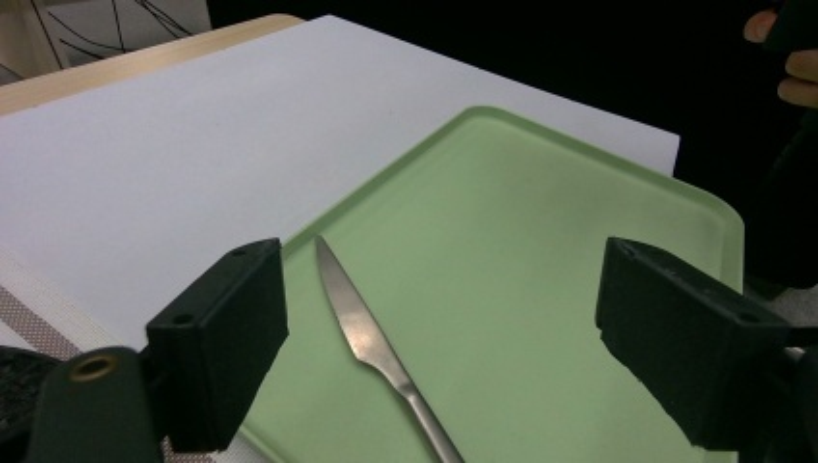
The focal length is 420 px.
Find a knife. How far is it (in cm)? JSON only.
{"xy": [373, 338], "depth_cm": 23.7}
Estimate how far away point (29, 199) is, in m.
0.283
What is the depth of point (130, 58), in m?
0.540
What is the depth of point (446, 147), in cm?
39.9
